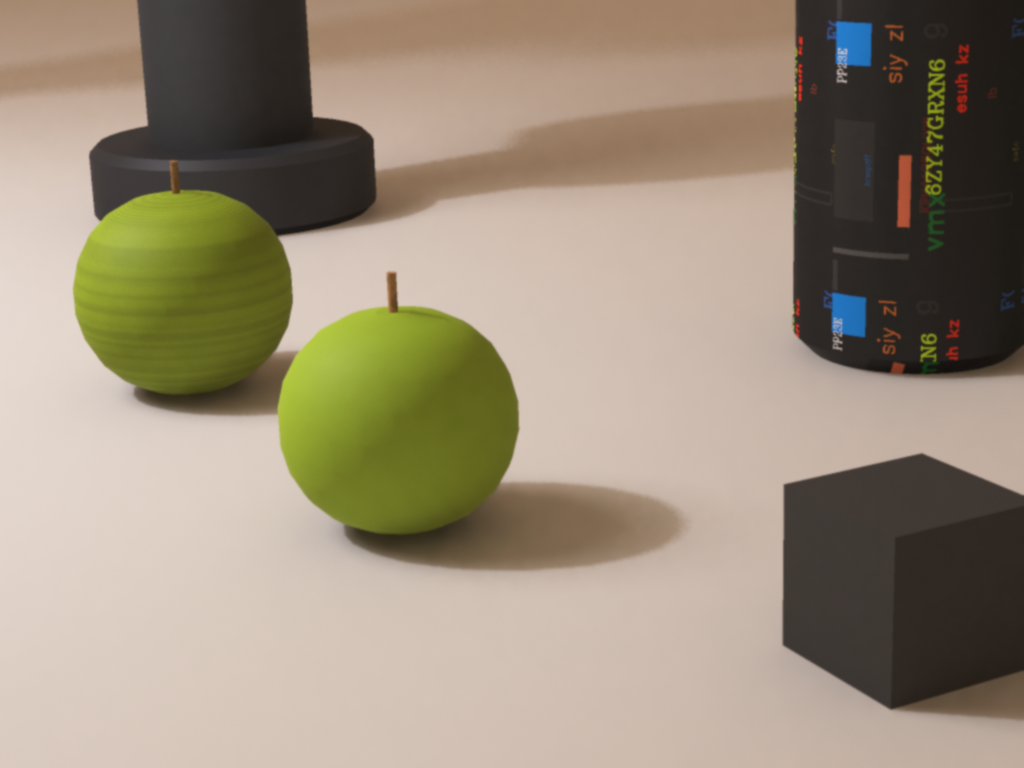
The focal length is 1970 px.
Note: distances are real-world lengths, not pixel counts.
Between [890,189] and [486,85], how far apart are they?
0.701m

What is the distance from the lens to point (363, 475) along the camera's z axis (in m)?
0.475

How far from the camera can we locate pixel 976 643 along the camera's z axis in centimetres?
40.6

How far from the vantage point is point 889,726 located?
39.2 centimetres

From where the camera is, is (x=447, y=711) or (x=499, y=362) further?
(x=499, y=362)

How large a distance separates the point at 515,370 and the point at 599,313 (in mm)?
76

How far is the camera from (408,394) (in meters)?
0.473

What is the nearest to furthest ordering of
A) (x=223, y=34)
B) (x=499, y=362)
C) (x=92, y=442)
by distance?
(x=499, y=362)
(x=92, y=442)
(x=223, y=34)

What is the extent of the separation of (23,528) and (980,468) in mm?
257

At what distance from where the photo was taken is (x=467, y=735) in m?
0.394

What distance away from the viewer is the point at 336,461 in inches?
18.77

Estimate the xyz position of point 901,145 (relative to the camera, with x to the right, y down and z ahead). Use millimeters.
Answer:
(119, -73, 599)

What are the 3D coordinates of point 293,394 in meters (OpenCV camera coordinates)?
(-0.054, 0.003, 0.486)

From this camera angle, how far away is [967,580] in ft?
1.313

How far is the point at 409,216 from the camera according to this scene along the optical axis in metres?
0.885

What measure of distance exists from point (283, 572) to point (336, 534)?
0.089ft

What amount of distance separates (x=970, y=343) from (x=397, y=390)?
224mm

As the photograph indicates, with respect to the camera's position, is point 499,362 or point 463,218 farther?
point 463,218

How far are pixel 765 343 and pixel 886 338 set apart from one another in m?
0.057

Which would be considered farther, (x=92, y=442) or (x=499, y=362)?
(x=92, y=442)

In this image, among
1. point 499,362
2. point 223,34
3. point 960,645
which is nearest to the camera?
point 960,645

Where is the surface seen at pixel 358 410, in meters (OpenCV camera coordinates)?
(-0.037, 0.006, 0.473)

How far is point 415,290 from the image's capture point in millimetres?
752
